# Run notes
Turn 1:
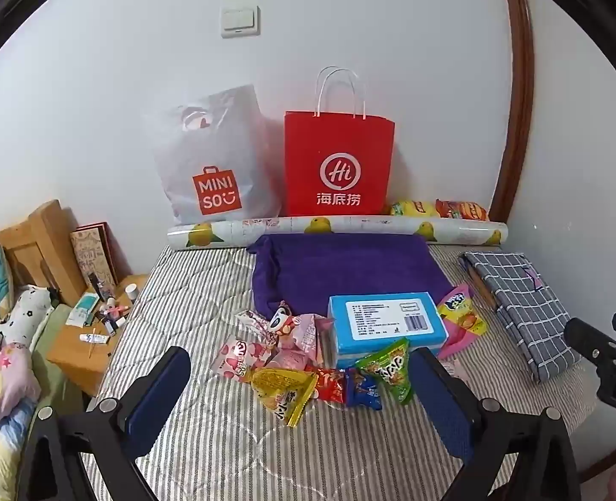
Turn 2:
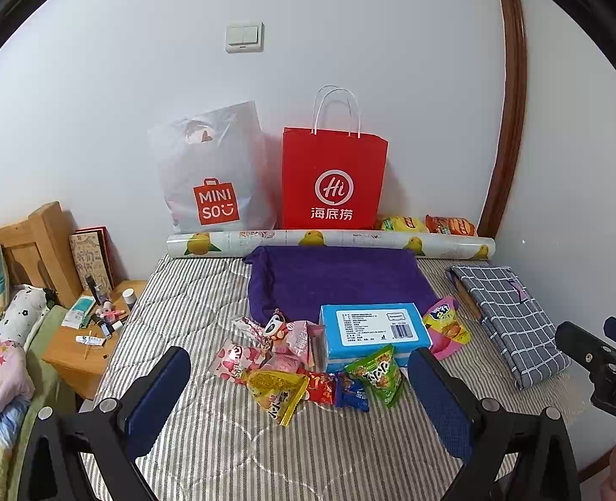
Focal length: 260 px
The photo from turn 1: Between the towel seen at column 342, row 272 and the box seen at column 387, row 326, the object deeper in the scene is the towel.
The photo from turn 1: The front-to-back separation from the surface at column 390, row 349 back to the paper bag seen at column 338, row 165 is 9 inches.
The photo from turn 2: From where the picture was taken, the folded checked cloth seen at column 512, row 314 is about 17 inches away.
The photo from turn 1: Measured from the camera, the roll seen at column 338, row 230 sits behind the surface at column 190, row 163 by 3 inches.
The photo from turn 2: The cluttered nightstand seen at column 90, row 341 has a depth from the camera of 19 inches.
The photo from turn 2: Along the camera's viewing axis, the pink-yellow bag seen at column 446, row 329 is 15 inches out.
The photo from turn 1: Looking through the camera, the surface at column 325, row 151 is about 20 inches away.
